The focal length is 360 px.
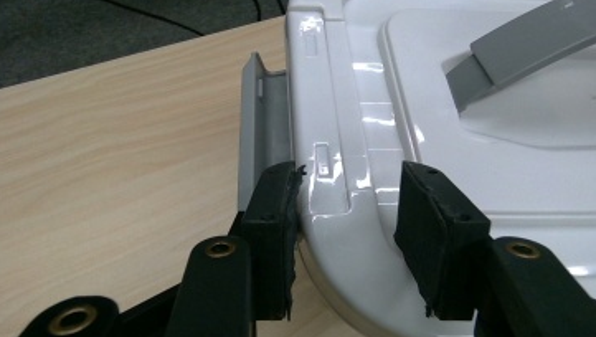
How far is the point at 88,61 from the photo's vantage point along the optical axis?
3.773 ft

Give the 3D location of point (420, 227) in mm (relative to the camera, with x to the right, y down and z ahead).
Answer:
(30, 14, 85)

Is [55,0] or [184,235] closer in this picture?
[184,235]

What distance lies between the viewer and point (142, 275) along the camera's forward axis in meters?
0.224

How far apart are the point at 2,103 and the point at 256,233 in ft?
1.003

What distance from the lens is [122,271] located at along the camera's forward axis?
225 millimetres

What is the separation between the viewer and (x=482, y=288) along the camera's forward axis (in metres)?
0.070

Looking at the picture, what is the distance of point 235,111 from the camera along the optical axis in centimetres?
29.0

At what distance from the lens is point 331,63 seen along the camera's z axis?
0.543 feet

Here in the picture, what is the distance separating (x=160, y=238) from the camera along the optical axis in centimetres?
23.6

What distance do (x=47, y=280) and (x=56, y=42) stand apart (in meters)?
1.232

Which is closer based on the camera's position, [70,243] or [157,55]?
[70,243]

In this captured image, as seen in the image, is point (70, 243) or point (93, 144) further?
point (93, 144)

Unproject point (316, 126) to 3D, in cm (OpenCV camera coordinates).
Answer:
(0.7, -1.6, 13.6)

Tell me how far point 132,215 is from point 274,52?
0.598 ft

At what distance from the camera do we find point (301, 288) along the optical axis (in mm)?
222

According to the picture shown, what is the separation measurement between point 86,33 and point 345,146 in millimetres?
1354
